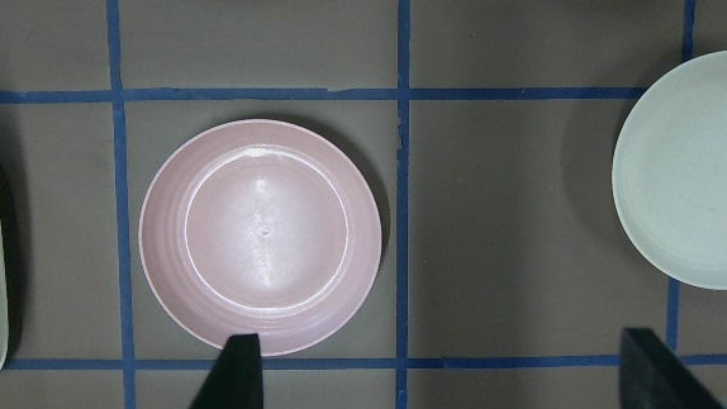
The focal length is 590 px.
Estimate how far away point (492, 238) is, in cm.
52.5
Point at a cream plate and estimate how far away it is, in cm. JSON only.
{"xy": [711, 171], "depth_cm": 50.7}
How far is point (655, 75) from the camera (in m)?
0.51
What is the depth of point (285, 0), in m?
0.49
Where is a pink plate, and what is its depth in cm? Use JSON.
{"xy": [260, 234], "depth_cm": 52.1}
